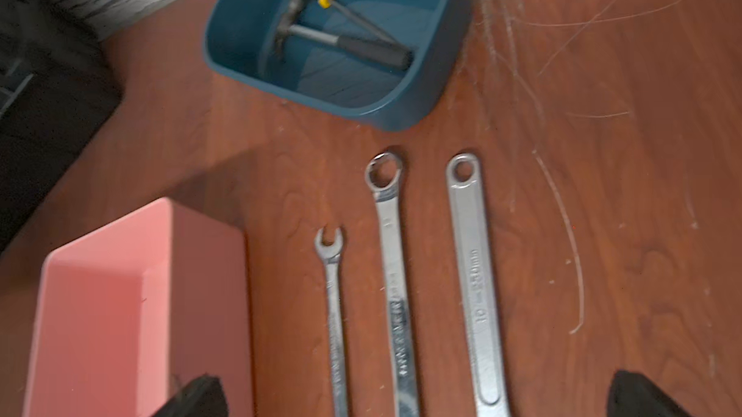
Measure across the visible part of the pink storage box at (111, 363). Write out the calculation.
True span ~ 16.8 cm
Endpoints: (30, 359), (251, 372)
Span in pixels = sqrt((251 - 30)**2 + (372 - 359)**2) = 221 px
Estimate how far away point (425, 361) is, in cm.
28.9
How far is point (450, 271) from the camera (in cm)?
29.9
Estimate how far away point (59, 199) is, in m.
0.537
